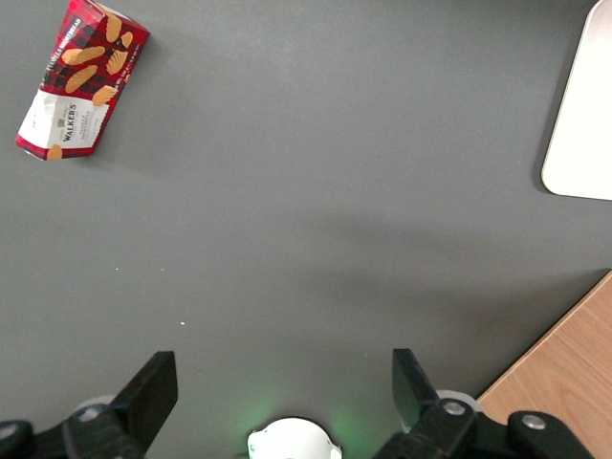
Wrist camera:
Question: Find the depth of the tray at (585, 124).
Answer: 0.523 metres

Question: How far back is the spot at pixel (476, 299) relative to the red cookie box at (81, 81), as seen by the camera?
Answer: 0.136 metres

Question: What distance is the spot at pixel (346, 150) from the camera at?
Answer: 0.560 metres

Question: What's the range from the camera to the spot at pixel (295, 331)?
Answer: 0.662 metres

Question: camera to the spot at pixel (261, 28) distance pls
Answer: 0.516 metres

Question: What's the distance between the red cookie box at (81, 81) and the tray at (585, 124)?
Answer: 0.694 metres

